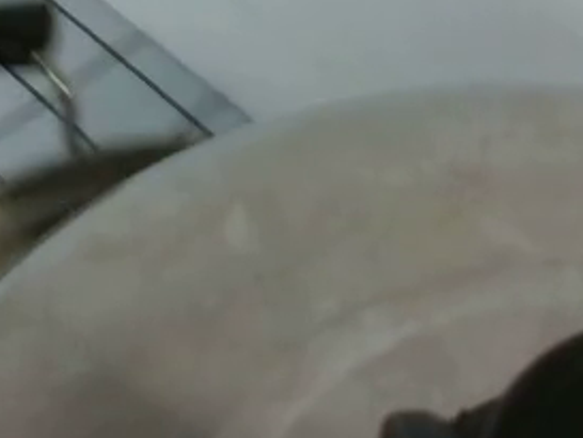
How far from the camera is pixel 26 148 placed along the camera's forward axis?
471 millimetres

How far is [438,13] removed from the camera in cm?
39.2

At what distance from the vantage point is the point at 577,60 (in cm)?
37.1

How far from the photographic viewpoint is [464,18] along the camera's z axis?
1.271 feet

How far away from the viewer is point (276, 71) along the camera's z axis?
0.457 m

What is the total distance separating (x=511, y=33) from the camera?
0.381 metres
